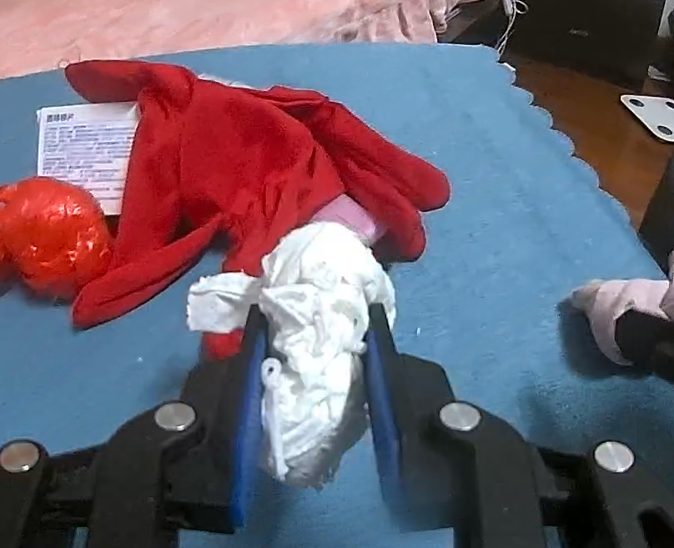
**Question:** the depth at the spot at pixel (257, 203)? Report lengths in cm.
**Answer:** Around 22.7 cm

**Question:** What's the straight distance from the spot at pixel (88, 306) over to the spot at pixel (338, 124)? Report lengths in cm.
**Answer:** Around 14.5 cm

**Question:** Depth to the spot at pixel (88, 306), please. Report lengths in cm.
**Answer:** Around 19.3 cm

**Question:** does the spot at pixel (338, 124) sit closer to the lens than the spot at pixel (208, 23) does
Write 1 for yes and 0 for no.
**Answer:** 1

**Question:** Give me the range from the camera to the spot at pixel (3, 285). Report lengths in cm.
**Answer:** Around 21.2 cm

